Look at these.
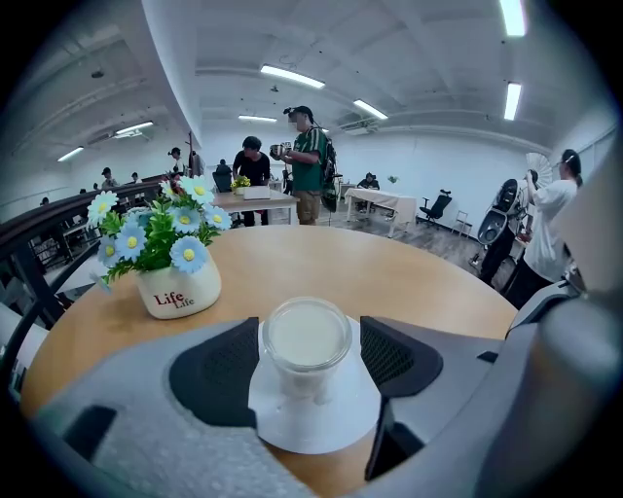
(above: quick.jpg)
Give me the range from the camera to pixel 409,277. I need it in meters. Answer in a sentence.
The depth is 0.274 meters.
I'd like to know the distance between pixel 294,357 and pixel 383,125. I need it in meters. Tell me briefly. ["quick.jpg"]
Looks like 5.848 meters.
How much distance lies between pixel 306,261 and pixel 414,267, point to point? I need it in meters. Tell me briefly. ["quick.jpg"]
Straight line: 0.260 meters.
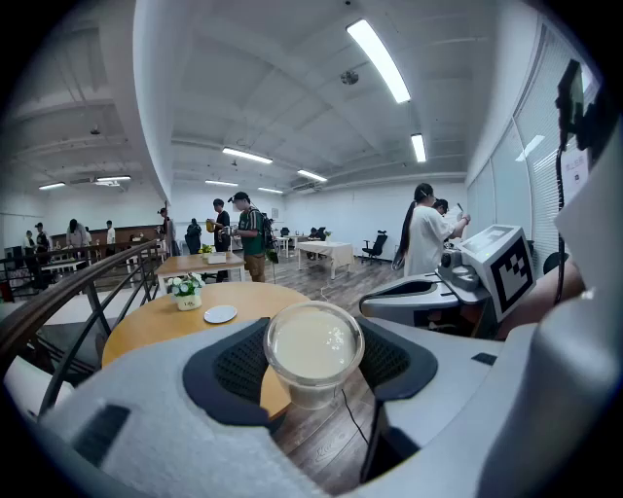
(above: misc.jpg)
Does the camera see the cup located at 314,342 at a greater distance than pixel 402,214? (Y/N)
N.
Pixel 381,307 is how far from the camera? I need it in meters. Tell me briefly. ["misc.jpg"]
0.145 meters or so.
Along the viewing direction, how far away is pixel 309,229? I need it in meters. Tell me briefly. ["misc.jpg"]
Estimated at 6.664 meters.
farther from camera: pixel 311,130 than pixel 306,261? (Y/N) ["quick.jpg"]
Y.
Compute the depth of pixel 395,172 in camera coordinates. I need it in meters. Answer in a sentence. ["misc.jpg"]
It's 3.936 meters away.
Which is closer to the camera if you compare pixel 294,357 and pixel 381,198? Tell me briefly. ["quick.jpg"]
Pixel 294,357, I think.
